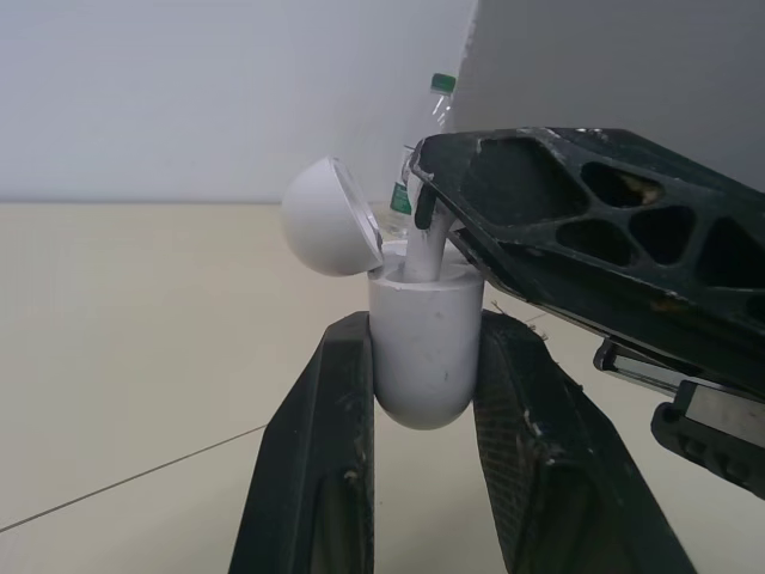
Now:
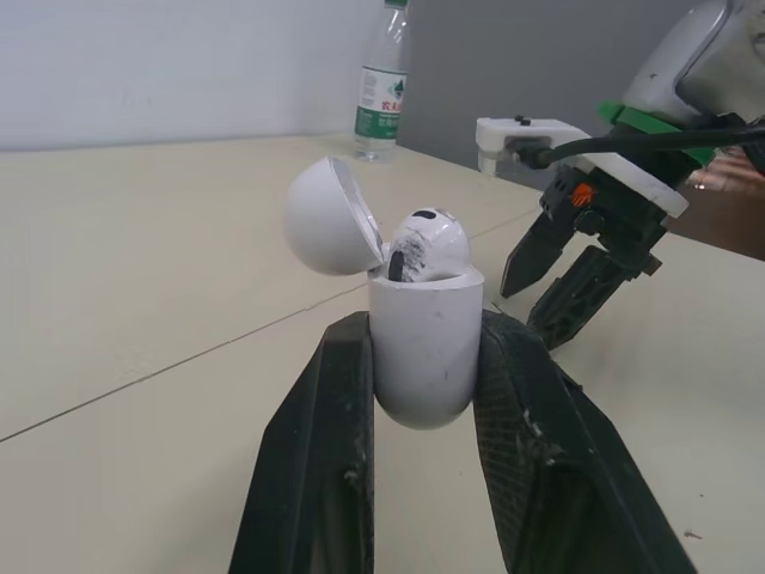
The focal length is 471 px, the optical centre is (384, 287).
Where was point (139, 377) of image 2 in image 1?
[111, 485]
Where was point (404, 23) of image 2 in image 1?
[448, 107]
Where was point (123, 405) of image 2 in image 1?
[84, 524]
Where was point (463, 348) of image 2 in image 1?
moved
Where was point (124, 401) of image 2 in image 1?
[87, 517]
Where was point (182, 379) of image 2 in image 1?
[158, 493]
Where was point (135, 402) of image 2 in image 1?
[99, 520]
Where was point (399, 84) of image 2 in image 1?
hidden
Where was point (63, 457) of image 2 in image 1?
out of view
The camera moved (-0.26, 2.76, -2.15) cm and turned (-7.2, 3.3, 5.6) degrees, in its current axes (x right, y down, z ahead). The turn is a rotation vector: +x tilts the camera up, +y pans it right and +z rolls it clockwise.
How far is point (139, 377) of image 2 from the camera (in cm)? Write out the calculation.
Match in image 1: (111, 485)
Lens distortion: small
Without the rotation = (111, 485) rotated by (7.2, -3.3, -5.6) degrees = (105, 450)
Shift in y = 450 - 377 = 73 px
Pixels from centre = 450 - 287 = 163 px
Depth = (focal length * move down - pixels from centre * move ahead) / shift = (471 * 2.76 - 163 * (-2.15)) / 73 = (1299.96 - (-350.45)) / 73 = 1650.41 / 73 = 22.6 cm
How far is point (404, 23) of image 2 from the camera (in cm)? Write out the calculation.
Match in image 1: (448, 107)
Lens distortion: small
Without the rotation = (448, 107) rotated by (7.2, -3.3, -5.6) degrees = (402, 32)
Shift in y = 32 - 23 = 9 px, too small to triangulate
Depth by eye ~ 62.4 cm
